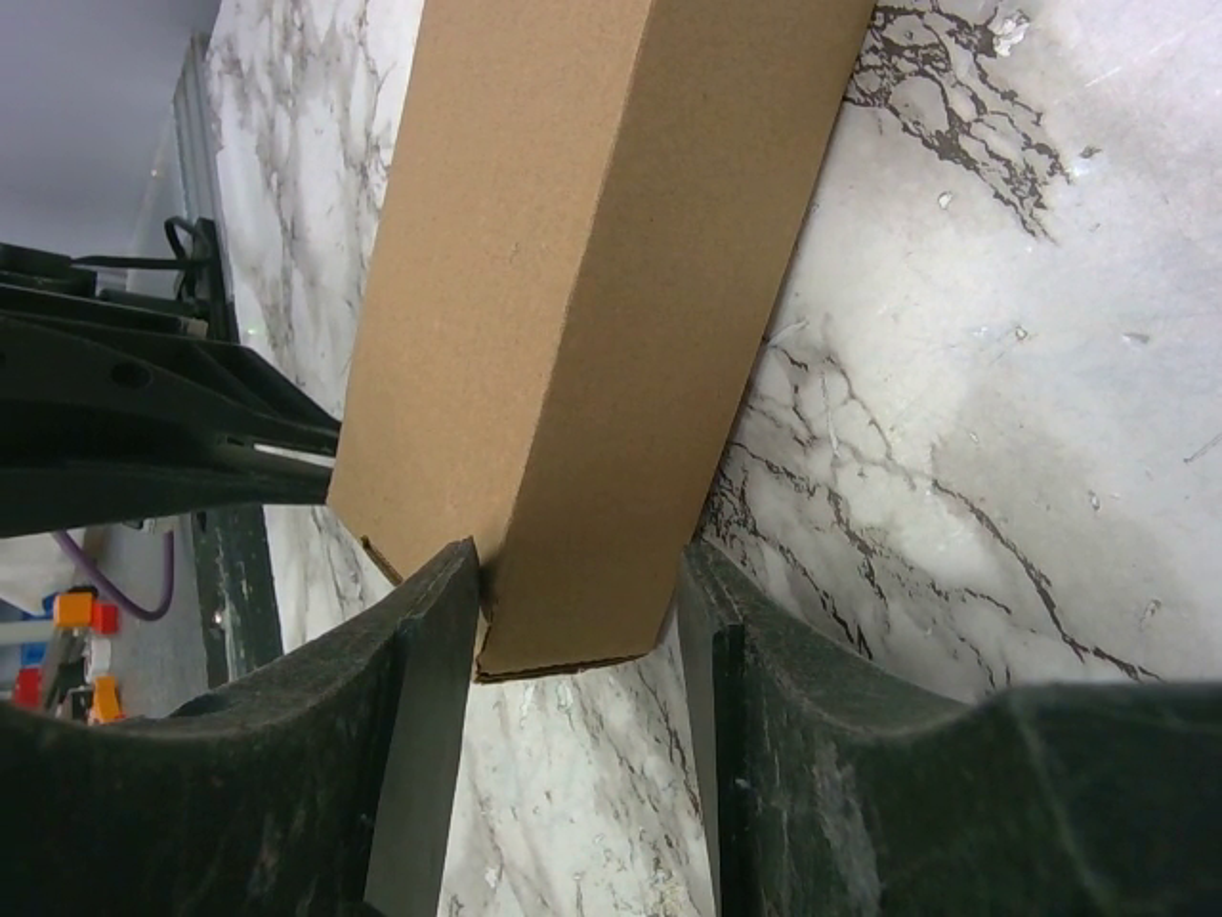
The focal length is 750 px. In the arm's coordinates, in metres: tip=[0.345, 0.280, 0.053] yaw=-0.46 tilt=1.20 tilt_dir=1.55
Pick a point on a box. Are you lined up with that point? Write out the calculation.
Box: at (604, 170)
Going straight down, the gripper lands at: (640, 553)
Offset right in the image ~ 0.023 m, ignoring height (the point only appears left of the landing spot because of the viewpoint)
Offset up in the image ~ 0.065 m
Image right, in the arm's axes = (cos(yaw), sin(yaw)) = (cos(-0.46), sin(-0.46)) = (0.896, -0.444)
Image up, in the arm's axes = (-sin(yaw), cos(yaw)) = (0.444, 0.896)
Move = offset right * image right + offset up * image up = 0.023 * (0.896, -0.444) + 0.065 * (0.444, 0.896) = (0.049, 0.048) m
Goal = tip + move = (0.345, 0.280) + (0.049, 0.048) = (0.394, 0.328) m
Distance to move = sqrt(0.049**2 + 0.048**2) = 0.069 m
Lined up (within 0.02 m)? 0.069 >= 0.02, so no
